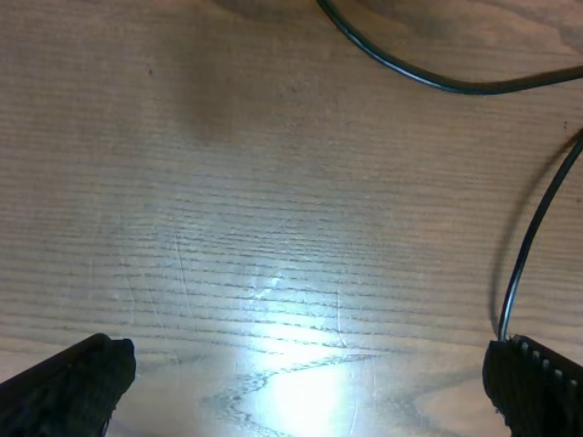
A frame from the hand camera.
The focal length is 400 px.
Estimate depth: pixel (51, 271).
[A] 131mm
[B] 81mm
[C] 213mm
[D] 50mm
C
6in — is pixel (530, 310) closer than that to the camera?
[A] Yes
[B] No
B
